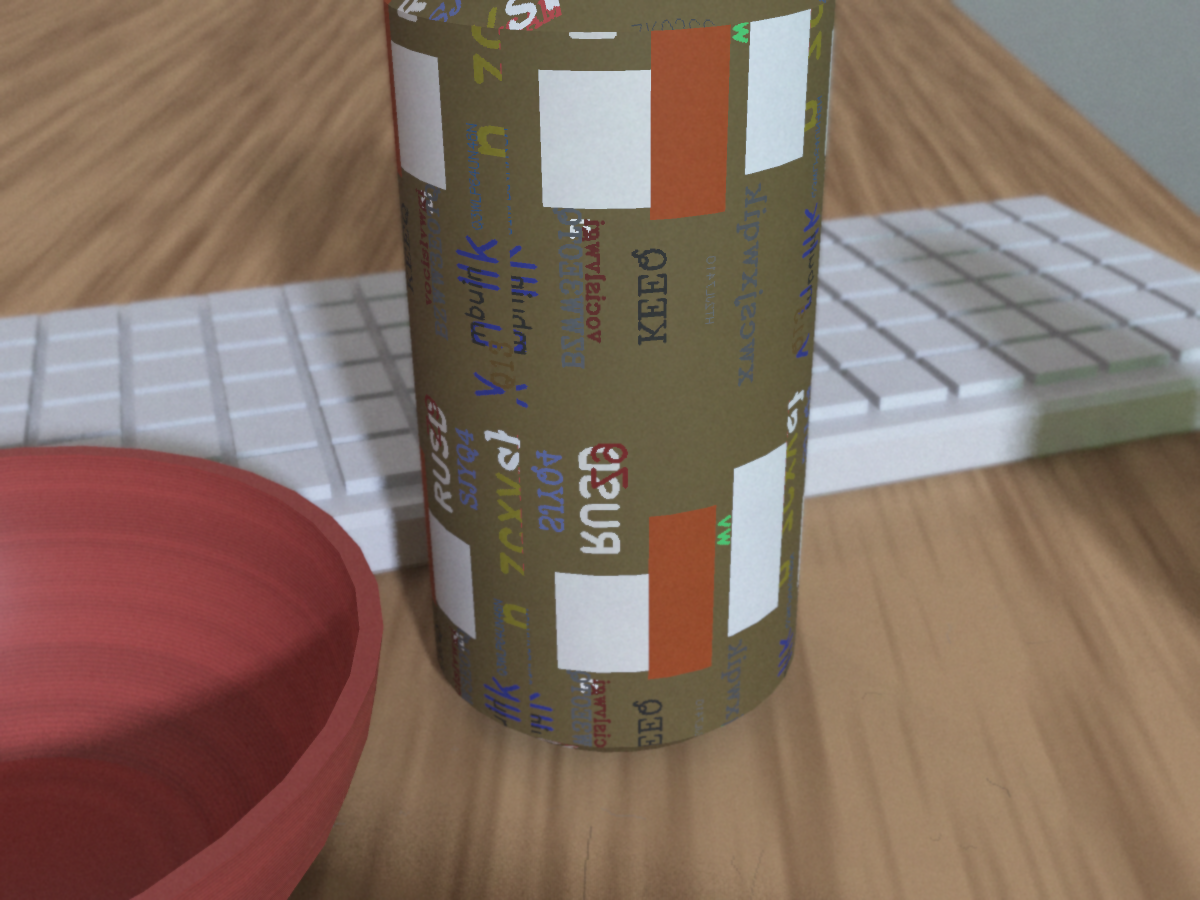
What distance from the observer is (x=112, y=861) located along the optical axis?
0.20m

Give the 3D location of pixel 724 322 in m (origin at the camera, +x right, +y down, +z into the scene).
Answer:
(0.017, -0.017, 0.185)

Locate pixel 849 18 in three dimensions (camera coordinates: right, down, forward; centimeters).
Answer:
(13.6, -23.5, 75.9)

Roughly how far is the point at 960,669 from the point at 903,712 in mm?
17

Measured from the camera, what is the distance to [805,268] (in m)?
0.19

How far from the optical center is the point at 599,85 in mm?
167

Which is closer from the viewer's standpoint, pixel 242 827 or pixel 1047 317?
pixel 242 827

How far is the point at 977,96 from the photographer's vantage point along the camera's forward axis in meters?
0.60

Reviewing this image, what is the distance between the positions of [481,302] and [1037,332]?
7.28 inches

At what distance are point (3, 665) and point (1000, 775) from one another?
0.16 m

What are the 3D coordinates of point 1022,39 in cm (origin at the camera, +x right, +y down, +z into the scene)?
(57.1, -55.5, 188.0)

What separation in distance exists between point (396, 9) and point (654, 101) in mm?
37

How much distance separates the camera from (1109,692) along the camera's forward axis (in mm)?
234

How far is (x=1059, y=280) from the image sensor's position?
0.36 metres

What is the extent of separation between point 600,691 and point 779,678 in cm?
3.4

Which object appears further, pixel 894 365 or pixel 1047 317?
pixel 1047 317

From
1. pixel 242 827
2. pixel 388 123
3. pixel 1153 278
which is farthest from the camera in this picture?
pixel 388 123

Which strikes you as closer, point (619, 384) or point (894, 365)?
point (619, 384)

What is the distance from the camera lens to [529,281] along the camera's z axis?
0.592ft

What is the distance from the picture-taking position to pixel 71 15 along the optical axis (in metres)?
0.80

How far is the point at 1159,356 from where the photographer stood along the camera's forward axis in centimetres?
31.5

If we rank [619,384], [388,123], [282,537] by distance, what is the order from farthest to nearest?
[388,123], [282,537], [619,384]

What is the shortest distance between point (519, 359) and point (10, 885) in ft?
0.33
